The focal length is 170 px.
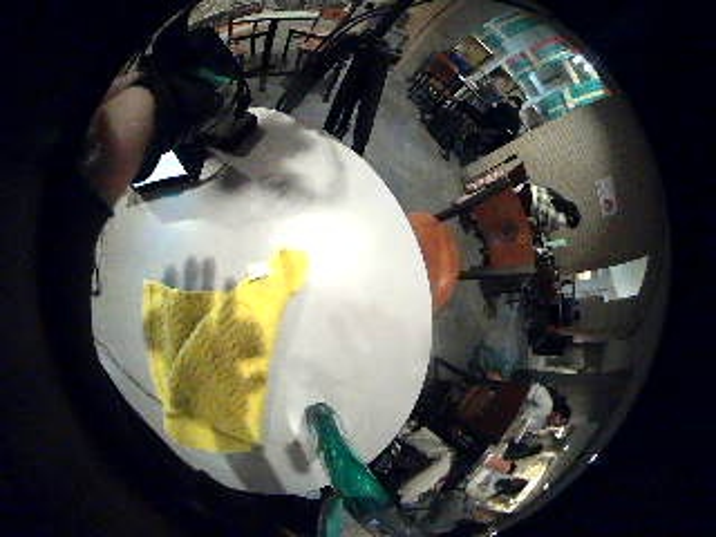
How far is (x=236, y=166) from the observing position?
19.4cm

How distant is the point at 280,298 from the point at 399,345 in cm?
19.4

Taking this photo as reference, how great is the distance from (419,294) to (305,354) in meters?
0.21

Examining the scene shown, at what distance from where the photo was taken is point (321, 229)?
23.6 centimetres

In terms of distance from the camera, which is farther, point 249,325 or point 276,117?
point 276,117

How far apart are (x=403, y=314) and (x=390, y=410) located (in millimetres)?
175

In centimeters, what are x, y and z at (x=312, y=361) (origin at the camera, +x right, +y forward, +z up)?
(-6.8, 19.6, -13.6)

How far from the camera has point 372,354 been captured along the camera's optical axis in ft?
0.77

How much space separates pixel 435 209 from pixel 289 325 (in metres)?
1.78

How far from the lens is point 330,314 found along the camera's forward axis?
0.22m

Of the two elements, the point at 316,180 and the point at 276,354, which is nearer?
the point at 276,354

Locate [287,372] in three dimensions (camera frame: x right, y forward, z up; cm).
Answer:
(-9.8, 17.9, -14.7)

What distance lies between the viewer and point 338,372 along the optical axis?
0.21m

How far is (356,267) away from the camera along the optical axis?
24.9 cm

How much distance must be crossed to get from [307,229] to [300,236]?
1.4 cm

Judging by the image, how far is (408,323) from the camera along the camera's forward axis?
26.7cm

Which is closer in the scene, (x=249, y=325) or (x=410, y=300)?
(x=249, y=325)

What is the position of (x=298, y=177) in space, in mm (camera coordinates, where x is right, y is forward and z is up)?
(-99, 234, 124)

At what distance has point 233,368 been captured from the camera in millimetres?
134

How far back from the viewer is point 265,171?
0.700ft

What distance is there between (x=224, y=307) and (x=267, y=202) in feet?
0.48
